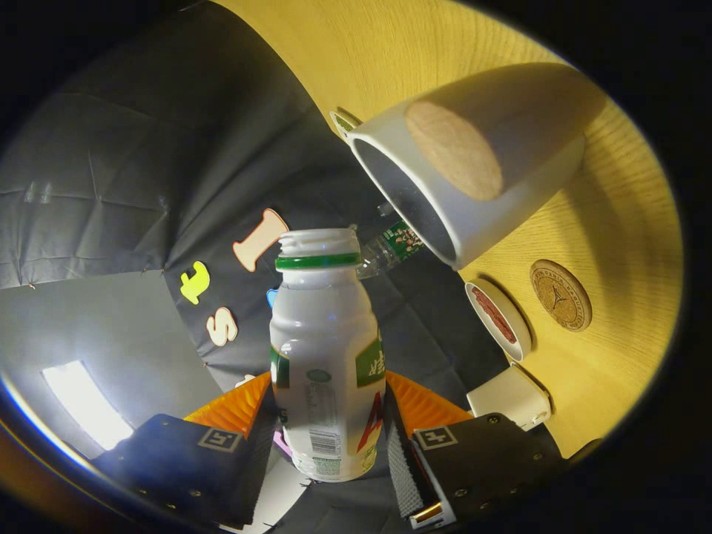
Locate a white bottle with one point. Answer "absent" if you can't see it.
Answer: (325,356)
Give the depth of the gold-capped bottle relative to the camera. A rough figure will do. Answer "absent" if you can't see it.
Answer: absent
